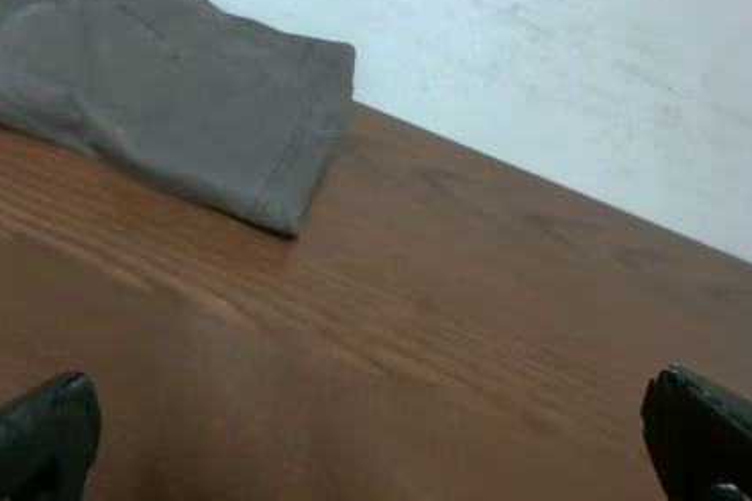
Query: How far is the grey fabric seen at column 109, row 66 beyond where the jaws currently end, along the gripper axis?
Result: 34.1 cm
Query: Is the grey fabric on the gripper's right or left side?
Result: left
